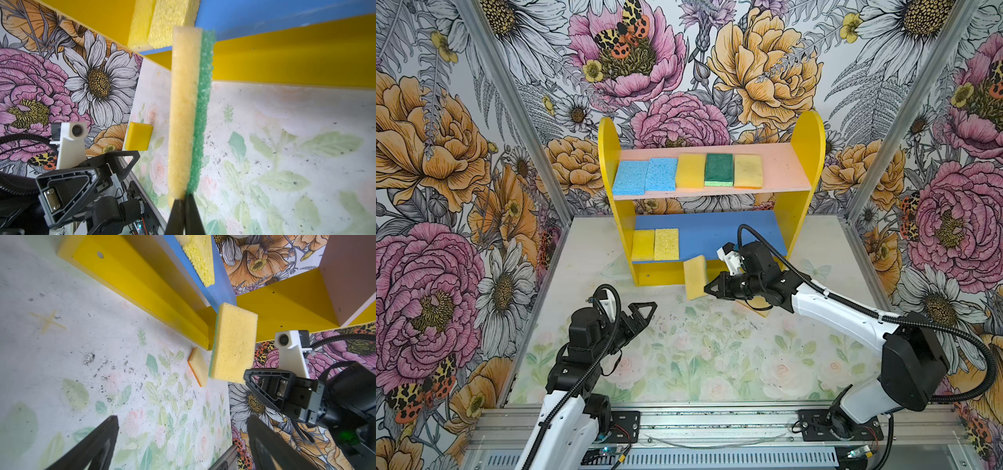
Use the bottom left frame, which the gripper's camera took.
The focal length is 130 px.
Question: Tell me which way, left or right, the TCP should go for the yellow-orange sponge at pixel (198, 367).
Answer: I'm going with right.

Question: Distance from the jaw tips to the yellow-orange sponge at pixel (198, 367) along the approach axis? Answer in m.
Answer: Looks like 0.303 m.

